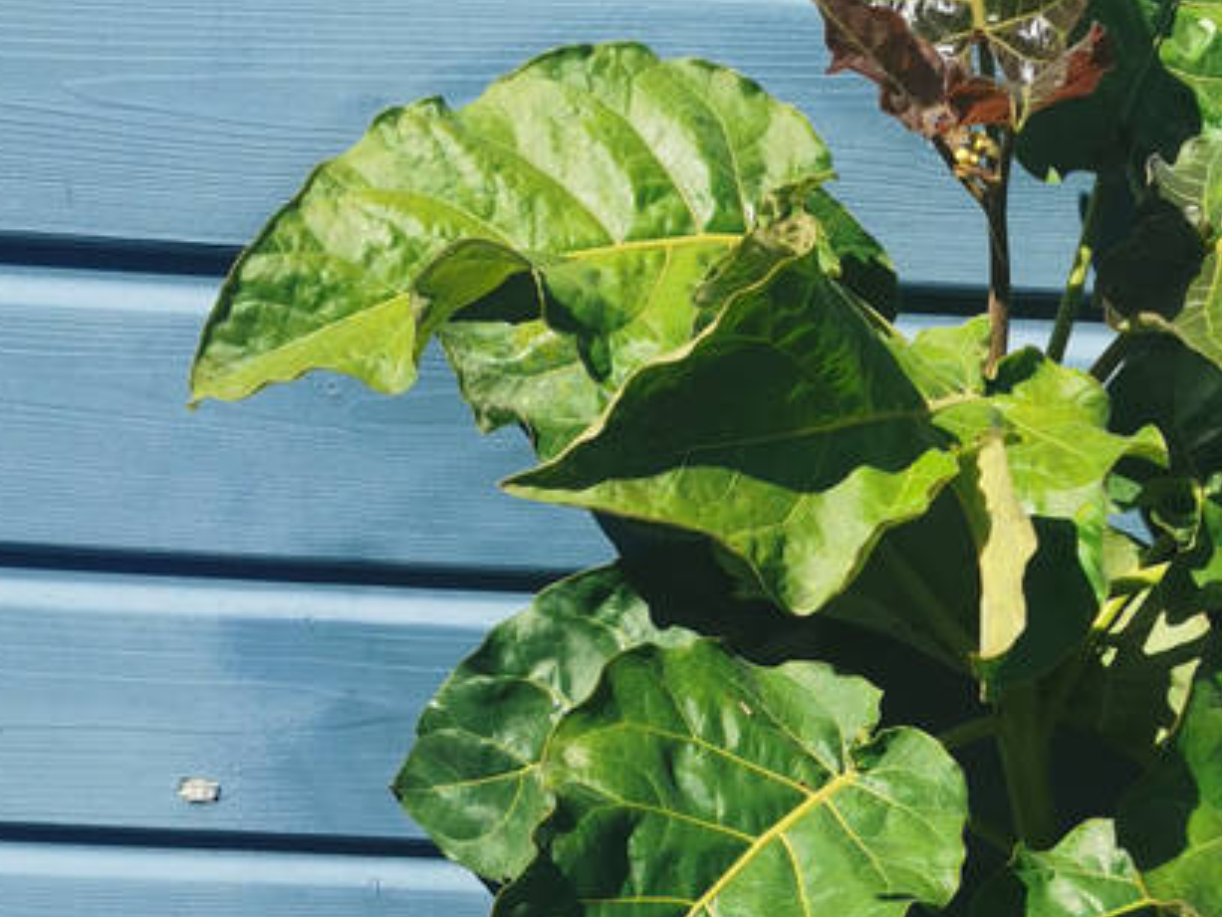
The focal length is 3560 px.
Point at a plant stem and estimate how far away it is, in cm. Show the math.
Position in the image: (999, 264)
Endpoints: (996, 377), (1002, 132)
Apparent span = √((1002 − 996)² + (377 − 132)²) = 245 px
Real span ≈ 9.7 cm
Depth = focal length × real span ÷ apparent span = 3560 × 9.7 ÷ 245 = 140.9 cm
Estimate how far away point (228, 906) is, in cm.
171.4
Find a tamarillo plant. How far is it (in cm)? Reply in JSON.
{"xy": [1059, 619], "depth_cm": 136.2}
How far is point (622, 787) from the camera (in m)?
1.274
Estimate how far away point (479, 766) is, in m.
1.382
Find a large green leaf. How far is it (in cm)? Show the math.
Position in the image: (518, 210)
Endpoints: (198, 347), (814, 132)
Apparent span = √((814 − 198)² + (347 − 132)²) = 652 px
Real span ≈ 24.4 cm
Depth = focal length × real span ÷ apparent span = 3560 × 24.4 ÷ 652 = 133.2 cm
